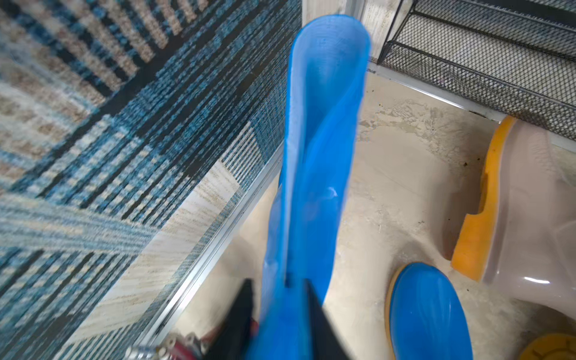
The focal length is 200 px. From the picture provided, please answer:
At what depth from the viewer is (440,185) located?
0.323 m

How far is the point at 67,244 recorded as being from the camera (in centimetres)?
16.6

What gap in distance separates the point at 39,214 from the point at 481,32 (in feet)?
1.813

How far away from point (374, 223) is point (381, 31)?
13.08 inches

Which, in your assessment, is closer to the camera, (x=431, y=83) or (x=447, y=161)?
(x=447, y=161)

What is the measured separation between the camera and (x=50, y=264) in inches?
6.40

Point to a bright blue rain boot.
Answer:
(321, 130)

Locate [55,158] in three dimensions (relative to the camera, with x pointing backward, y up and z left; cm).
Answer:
(-13.1, 1.0, 14.5)

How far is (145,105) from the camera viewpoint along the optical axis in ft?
0.527

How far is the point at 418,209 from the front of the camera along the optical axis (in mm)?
314

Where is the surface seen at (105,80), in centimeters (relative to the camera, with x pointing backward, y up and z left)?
(-13.2, 5.8, 11.3)

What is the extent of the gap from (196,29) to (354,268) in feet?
1.071

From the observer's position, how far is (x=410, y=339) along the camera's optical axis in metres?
0.232

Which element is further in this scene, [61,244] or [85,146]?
[61,244]

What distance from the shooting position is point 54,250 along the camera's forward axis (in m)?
0.160

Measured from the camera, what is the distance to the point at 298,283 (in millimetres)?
97

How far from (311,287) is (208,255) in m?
0.288

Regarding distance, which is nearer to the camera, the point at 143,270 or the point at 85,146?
the point at 85,146
